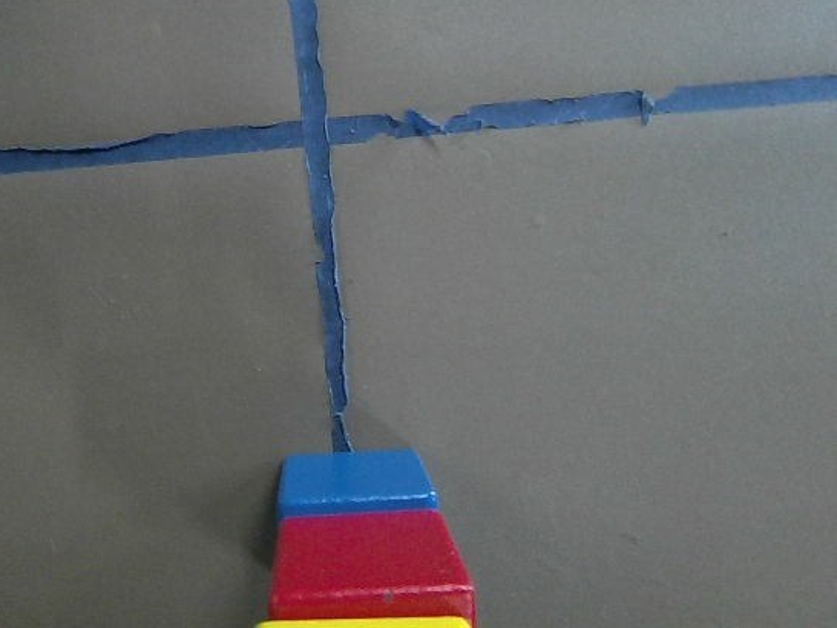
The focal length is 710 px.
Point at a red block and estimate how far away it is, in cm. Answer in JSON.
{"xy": [357, 565], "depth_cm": 18.6}
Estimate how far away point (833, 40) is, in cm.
27.7
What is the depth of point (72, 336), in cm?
26.1
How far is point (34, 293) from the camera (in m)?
0.260
